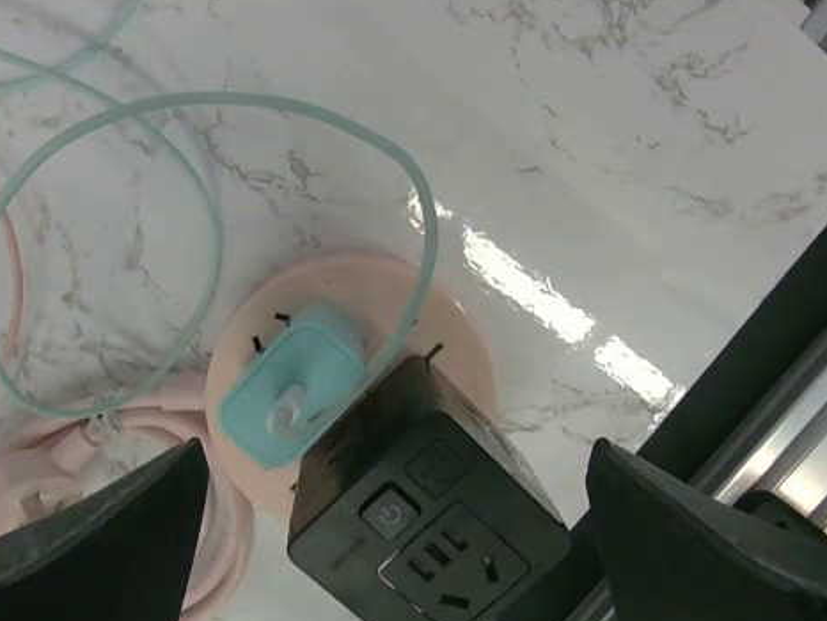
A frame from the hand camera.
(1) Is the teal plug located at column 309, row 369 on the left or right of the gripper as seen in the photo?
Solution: left
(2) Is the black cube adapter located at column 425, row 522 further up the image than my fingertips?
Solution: no
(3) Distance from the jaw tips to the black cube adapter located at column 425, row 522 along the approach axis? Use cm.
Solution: 0.7 cm
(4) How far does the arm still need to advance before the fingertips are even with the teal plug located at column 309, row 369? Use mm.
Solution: 42 mm
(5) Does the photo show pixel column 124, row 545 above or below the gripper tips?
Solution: below
